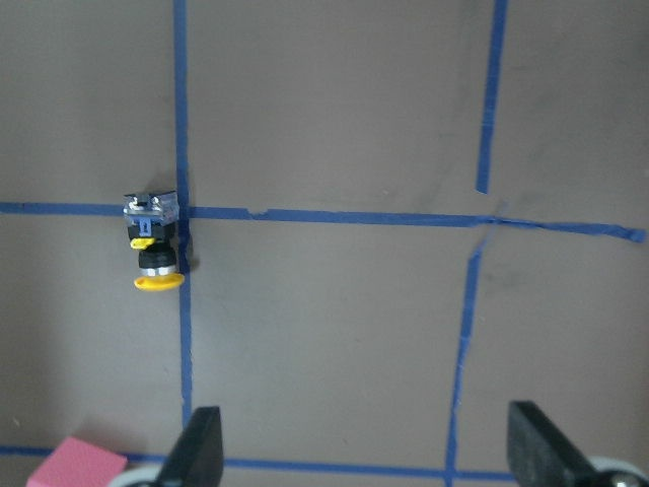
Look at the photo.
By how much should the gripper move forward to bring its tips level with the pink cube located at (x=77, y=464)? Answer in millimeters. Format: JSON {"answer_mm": 238}
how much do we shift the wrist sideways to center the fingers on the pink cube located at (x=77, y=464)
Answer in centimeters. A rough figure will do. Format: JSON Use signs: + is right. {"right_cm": -24}
